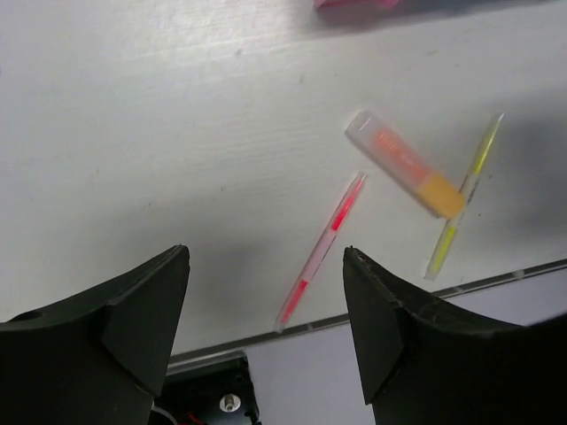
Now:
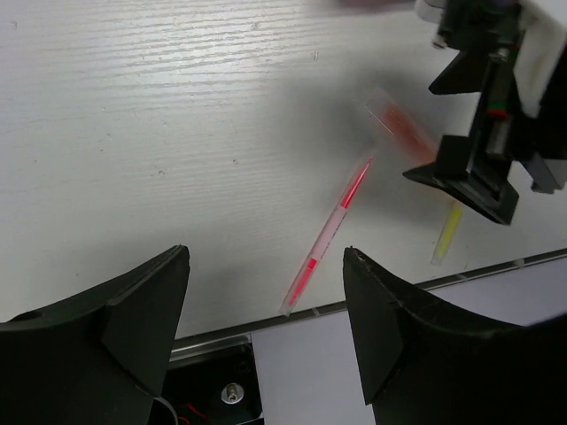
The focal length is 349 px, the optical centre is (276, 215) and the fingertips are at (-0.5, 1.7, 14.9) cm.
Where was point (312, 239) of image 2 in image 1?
[304, 259]
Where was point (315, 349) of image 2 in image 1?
[310, 361]
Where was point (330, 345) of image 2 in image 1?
[324, 357]
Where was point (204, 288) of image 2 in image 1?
[205, 295]
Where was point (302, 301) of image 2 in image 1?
[295, 318]
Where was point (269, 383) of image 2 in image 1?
[266, 394]
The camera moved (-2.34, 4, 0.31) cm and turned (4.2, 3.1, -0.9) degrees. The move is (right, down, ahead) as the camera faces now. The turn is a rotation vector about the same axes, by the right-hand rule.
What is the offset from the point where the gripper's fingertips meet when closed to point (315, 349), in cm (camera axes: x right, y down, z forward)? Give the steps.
Same point in image 1: (310, 361)
Lens distortion: small
Without the rotation = (310, 361) rotated by (-4.2, -3.1, 0.9) degrees = (289, 392)
Parallax in y = 392 − 349 = 43 px
Pixels from centre = 392 − 215 = 177 px
Depth = (focal length × move down − pixels from centre × move ahead) / parallax = (349 × 4 − 177 × 0.31) / 43 = (1396 − 54.87) / 43 = 1341.13 / 43 = 31.2 cm
Right of the camera = (x − centre x) × depth / focal length = (315 − 276) × 31.2 / 349 = 3.5 cm
Down from the camera = (y − centre y) × depth / focal length = (349 − 215) × 31.2 / 349 = 12.0 cm
From the fingertips = (right, down, depth) − fingertips = (3.5, 12.0, 31.2) − (-0.5, 1.7, 14.9) = (4.0, 10.3, 16.3) cm
Is that point where the fingertips would close? no
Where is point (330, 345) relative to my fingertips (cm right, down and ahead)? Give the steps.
Same point in image 1: (324, 357)
Lens distortion: small
Without the rotation = (324, 357) rotated by (-4.2, -3.1, 0.9) degrees = (304, 387)
Parallax in y = 387 − 345 = 42 px
Pixels from centre = 387 − 215 = 172 px
Depth = (focal length × move down − pixels from centre × move ahead) / parallax = (349 × 4 − 172 × 0.31) / 42 = (1396 − 53.32) / 42 = 1342.68 / 42 = 32.0 cm
Right of the camera = (x − centre x) × depth / focal length = (330 − 276) × 32.0 / 349 = 5.0 cm
Down from the camera = (y − centre y) × depth / focal length = (345 − 215) × 32.0 / 349 = 11.9 cm
From the fingertips = (right, down, depth) − fingertips = (5.0, 11.9, 32.0) − (-0.5, 1.7, 14.9) = (5.5, 10.2, 17.1) cm
Is that point where the fingertips would close? no
